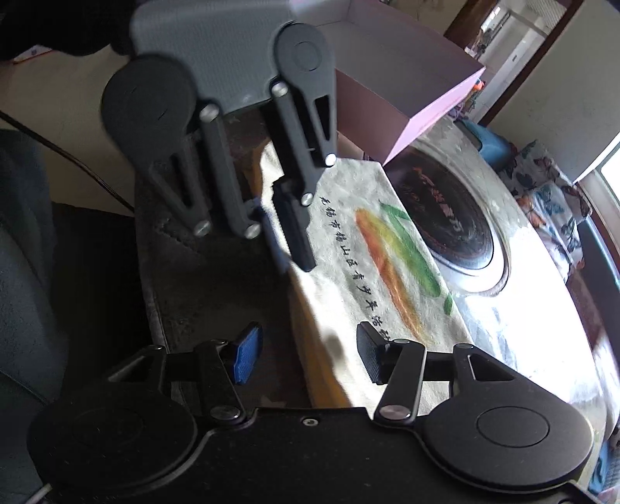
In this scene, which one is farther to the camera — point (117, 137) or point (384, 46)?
point (384, 46)

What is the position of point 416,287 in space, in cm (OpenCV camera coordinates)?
(8.3, 2.3, 21.7)

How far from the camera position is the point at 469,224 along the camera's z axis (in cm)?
35.7

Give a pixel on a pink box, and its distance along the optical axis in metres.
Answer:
(407, 93), 0.390 metres

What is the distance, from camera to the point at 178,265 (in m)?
0.170

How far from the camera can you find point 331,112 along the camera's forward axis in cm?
14.8

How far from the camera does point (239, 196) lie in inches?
5.12

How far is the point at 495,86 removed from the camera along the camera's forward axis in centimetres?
287.6

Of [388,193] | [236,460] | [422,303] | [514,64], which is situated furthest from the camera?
[514,64]

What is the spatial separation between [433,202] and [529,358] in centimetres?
23.5

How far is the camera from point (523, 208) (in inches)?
48.96

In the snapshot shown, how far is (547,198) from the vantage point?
1248 mm

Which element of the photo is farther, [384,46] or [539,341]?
[384,46]

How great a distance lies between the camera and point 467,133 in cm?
123.1

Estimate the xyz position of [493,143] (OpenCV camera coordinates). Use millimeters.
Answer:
(1024, -646, 1291)

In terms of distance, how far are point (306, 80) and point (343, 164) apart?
0.467 ft

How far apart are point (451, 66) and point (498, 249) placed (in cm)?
34.7

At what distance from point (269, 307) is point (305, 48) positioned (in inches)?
6.05
